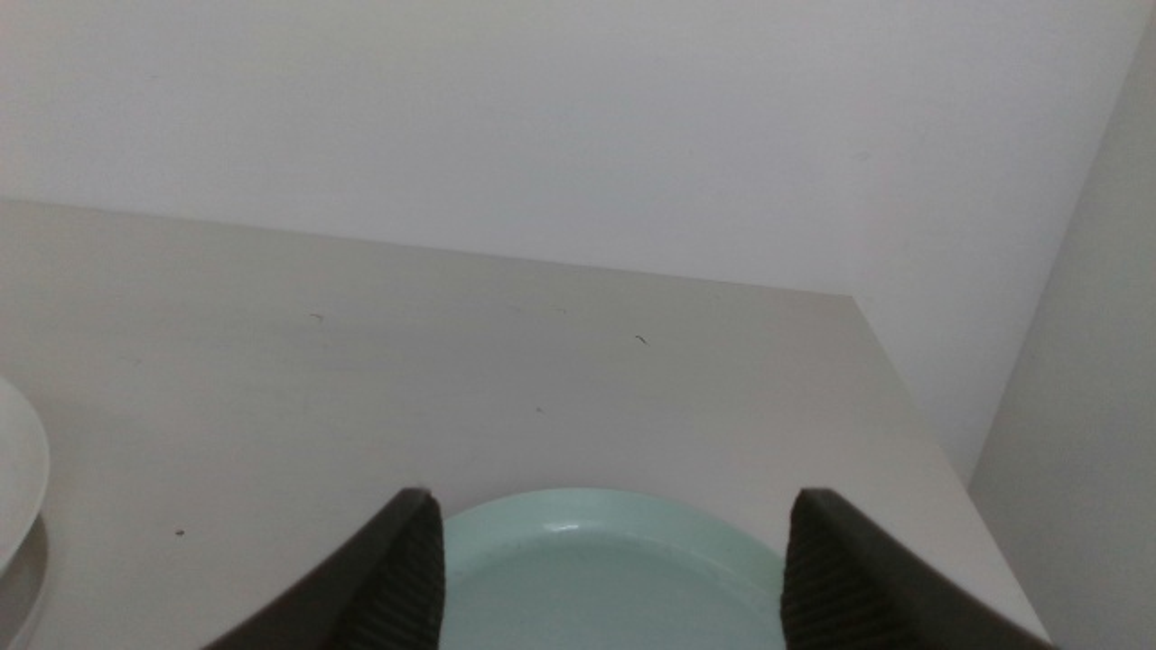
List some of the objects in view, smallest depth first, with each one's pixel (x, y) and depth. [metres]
- light green plate: [548, 569]; 0.342 m
- white bowl: [24, 446]; 0.349 m

